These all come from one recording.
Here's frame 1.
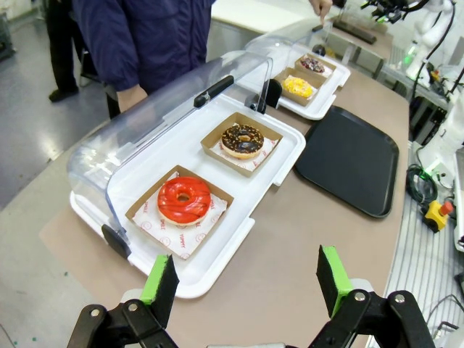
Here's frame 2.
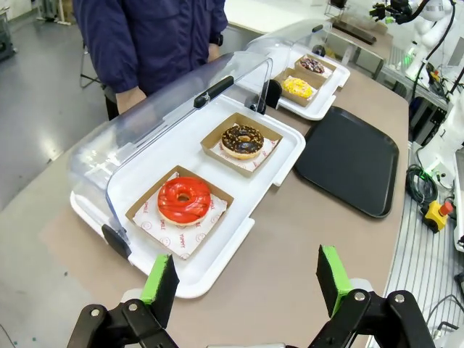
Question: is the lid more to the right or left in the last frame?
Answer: left

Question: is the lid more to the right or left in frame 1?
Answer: left

